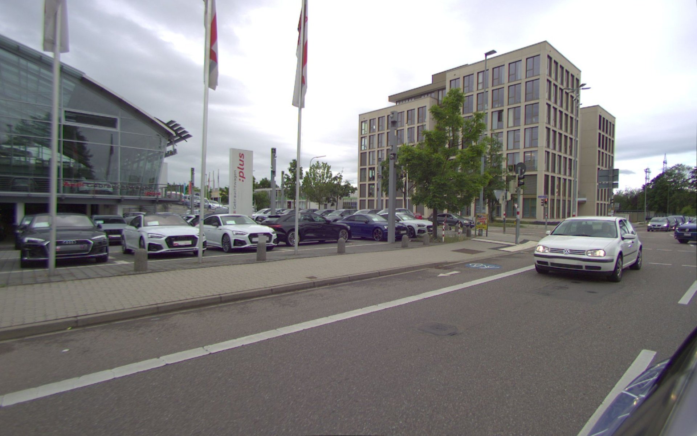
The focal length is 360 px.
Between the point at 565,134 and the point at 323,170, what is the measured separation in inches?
1704

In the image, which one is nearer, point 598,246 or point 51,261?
point 598,246

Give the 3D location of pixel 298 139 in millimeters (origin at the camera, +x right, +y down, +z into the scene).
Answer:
(-1436, -2272, 11408)

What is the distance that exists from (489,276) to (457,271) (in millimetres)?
930

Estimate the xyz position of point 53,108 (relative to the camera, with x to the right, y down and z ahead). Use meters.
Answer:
(-5.96, -2.07, 7.39)

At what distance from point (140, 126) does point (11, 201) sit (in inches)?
354

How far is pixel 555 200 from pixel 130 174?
2321 inches

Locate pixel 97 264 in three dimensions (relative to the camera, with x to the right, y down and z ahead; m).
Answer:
(-6.69, 1.32, 9.80)

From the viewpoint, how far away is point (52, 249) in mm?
8767

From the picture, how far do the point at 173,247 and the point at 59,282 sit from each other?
4.15 metres

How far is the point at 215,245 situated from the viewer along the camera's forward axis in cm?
1340

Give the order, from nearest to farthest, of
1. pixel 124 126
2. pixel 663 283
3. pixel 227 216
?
pixel 663 283 < pixel 227 216 < pixel 124 126

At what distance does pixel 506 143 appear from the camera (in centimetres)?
5811

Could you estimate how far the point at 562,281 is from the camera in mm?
7937

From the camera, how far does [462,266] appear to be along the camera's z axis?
33.1 ft

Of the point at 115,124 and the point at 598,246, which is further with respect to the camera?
the point at 115,124

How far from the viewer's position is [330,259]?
10365 mm

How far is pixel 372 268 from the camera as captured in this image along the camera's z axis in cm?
916

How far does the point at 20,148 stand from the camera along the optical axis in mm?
20784

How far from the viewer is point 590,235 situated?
8624 millimetres

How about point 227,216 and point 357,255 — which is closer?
point 357,255

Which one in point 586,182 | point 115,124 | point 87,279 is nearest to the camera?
point 87,279

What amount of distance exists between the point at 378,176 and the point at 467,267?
900 inches
